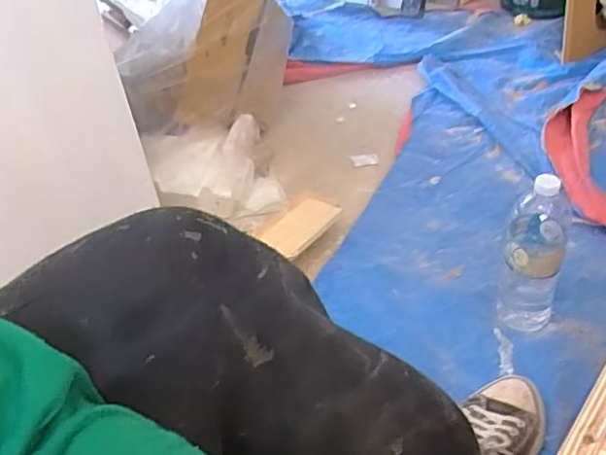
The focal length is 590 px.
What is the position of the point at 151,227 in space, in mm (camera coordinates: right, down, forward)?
(-89, 0, 348)

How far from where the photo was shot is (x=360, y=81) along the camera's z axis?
60.13 inches

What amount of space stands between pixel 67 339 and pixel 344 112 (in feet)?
3.864

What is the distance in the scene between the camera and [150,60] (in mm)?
1093

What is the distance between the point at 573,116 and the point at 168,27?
831 millimetres

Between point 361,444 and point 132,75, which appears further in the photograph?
point 132,75

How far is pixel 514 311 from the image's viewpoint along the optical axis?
0.859 metres

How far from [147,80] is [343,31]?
927 millimetres

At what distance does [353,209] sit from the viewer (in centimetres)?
111.7

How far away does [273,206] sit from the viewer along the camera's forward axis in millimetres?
1185

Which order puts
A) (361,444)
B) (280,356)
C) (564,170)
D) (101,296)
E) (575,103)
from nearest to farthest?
(101,296) < (280,356) < (361,444) < (564,170) < (575,103)

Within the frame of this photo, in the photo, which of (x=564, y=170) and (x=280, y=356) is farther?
(x=564, y=170)

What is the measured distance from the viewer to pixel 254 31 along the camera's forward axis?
3.715ft

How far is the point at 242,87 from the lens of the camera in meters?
1.222

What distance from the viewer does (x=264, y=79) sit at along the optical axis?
1.234 m

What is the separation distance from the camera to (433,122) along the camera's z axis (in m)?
1.334

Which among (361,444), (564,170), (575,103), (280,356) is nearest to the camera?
(280,356)

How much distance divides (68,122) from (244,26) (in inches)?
19.12

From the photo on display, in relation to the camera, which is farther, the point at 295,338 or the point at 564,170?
the point at 564,170

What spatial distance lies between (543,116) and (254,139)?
2.051 ft

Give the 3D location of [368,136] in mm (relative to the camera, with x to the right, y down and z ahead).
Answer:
(148, -204, 1324)

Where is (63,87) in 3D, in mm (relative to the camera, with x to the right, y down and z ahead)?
(-286, -167, 702)

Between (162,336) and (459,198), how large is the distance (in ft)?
2.898
